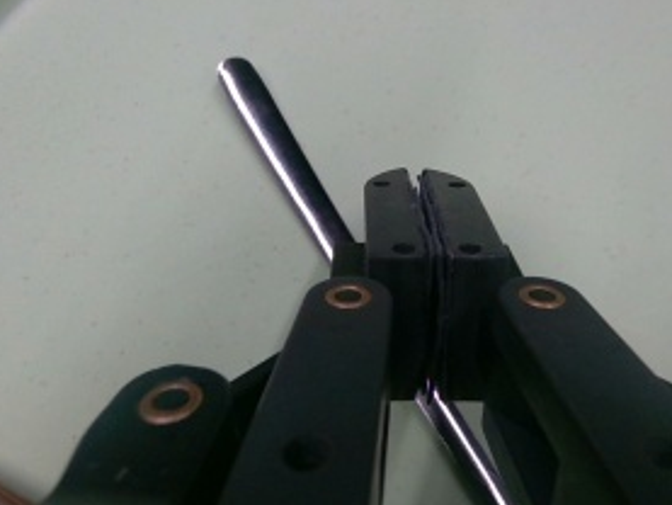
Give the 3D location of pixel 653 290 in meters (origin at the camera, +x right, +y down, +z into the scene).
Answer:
(0.070, 0.008, 0.110)

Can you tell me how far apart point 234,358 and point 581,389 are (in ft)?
0.248

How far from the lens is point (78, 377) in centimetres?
11.7

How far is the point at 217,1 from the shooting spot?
6.17 inches

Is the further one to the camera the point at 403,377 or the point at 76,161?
the point at 76,161

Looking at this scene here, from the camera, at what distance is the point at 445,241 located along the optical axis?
0.276ft

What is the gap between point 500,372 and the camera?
3.07 inches

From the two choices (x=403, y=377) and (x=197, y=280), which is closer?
(x=403, y=377)

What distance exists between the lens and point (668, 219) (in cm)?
11.5

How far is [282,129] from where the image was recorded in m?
0.136

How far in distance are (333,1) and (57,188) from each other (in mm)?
91

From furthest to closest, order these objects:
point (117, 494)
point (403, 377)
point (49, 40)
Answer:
point (49, 40) → point (403, 377) → point (117, 494)

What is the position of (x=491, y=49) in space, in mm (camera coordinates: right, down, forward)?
(43, -56, 139)

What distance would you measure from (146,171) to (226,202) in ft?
0.077

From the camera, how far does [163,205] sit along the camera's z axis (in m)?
0.131

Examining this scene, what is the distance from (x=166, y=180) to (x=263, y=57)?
1.74 inches

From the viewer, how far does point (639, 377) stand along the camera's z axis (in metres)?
0.058

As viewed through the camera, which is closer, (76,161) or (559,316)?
(559,316)

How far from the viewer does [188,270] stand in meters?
0.124

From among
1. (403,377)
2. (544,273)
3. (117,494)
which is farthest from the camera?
(544,273)

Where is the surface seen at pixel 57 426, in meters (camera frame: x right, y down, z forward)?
(-0.057, 0.035, 0.113)

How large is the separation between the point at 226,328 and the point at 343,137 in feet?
0.180
